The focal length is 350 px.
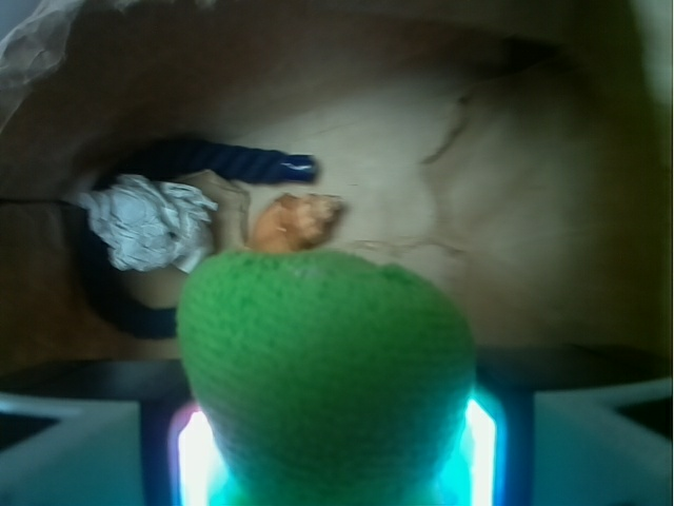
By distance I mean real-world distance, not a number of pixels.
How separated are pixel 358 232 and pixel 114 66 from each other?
0.128m

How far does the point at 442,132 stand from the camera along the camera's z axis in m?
0.168

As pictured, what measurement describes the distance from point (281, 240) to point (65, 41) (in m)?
0.116

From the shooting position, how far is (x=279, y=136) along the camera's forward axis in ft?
0.597

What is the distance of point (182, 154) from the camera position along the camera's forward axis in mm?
180

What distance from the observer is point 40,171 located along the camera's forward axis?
0.515 feet

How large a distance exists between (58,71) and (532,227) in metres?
0.209

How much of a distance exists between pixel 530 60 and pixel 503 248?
88mm

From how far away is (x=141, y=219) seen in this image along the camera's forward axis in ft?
0.509

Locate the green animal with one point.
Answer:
[325,380]

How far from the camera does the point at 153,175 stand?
182 mm

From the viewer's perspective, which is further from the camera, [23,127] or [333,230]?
[333,230]

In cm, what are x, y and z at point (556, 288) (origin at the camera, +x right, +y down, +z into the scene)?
(11.5, 1.5, 16.4)

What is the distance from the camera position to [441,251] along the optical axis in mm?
175

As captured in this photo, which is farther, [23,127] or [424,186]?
[424,186]

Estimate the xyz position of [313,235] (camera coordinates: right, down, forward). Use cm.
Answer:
(-0.4, -1.1, 17.9)

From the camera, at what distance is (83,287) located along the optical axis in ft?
0.677
